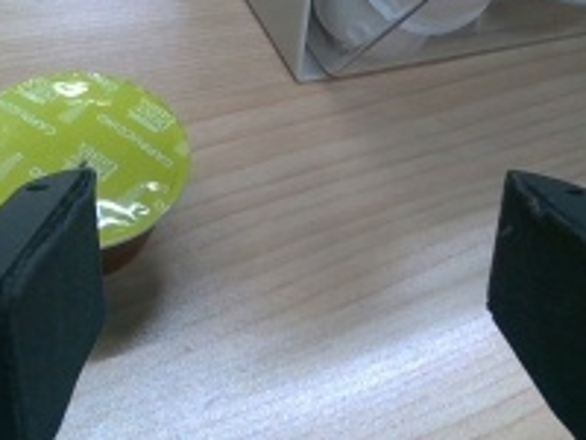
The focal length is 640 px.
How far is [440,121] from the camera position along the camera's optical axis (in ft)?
0.743

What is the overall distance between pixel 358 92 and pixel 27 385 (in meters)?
0.176

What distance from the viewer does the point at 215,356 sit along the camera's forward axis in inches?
6.23

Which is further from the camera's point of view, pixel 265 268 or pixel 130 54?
pixel 130 54

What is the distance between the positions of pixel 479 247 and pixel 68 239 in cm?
14.2

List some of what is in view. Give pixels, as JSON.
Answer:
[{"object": "yellow-green foil lid", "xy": [68, 159]}]

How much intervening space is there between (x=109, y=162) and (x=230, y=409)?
0.212 ft

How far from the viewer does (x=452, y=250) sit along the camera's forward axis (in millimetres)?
194

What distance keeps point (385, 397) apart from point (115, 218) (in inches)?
3.17

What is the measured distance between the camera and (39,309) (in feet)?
0.247

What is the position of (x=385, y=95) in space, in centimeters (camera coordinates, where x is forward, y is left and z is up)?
(22.9, -3.3, 4.5)

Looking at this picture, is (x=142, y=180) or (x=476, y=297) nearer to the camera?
(x=142, y=180)

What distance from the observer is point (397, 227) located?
0.195m

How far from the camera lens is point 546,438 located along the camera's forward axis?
0.539ft

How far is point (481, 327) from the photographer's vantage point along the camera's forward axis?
0.180m

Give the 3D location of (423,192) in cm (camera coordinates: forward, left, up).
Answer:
(20.6, -4.1, 0.9)

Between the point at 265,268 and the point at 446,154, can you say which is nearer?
the point at 265,268

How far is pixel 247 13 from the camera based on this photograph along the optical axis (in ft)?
0.790
